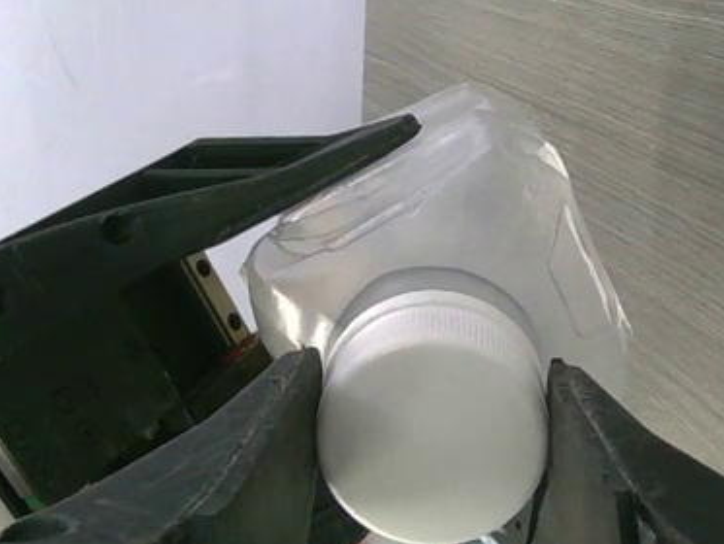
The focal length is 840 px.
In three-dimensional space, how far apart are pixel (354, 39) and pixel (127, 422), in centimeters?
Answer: 56.9
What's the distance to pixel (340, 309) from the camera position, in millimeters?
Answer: 177
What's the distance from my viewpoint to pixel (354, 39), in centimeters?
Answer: 73.6
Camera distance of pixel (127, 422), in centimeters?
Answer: 22.4
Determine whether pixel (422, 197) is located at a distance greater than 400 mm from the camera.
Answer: No.
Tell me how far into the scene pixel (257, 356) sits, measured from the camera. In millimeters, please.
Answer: 266
